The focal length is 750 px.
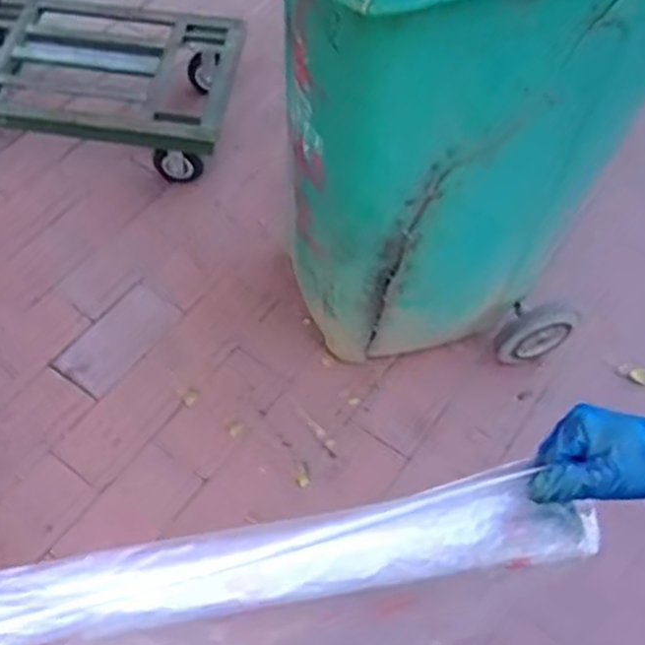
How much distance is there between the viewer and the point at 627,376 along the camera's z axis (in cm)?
173.0

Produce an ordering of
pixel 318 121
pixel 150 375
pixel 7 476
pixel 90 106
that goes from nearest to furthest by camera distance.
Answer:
pixel 318 121
pixel 7 476
pixel 150 375
pixel 90 106

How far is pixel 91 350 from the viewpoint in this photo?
1634 mm

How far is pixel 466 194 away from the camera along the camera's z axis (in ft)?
4.744

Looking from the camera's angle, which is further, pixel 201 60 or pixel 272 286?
pixel 201 60

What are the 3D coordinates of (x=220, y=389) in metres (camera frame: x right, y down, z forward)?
(-0.221, 0.144, 1.601)

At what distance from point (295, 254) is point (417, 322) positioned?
1.088 ft

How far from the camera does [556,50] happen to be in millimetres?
1106

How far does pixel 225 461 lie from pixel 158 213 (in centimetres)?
68.4

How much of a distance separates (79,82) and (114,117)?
163mm

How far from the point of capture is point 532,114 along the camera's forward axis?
4.188 feet

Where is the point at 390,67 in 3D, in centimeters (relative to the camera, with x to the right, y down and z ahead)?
(9.2, -35.8, 108.8)

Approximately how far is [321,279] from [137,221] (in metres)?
0.567

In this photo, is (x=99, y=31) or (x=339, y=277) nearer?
(x=339, y=277)

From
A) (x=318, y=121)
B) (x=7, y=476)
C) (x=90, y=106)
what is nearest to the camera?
(x=318, y=121)

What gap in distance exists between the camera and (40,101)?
1826 mm

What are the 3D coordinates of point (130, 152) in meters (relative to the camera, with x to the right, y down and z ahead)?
(-0.483, -0.428, 1.864)

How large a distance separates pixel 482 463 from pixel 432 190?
0.671m

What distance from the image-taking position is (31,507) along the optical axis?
1420 millimetres

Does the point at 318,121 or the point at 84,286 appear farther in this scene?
the point at 84,286

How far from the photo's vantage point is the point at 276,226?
68.88 inches

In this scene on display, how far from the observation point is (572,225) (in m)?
1.649

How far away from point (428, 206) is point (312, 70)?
28.9 centimetres
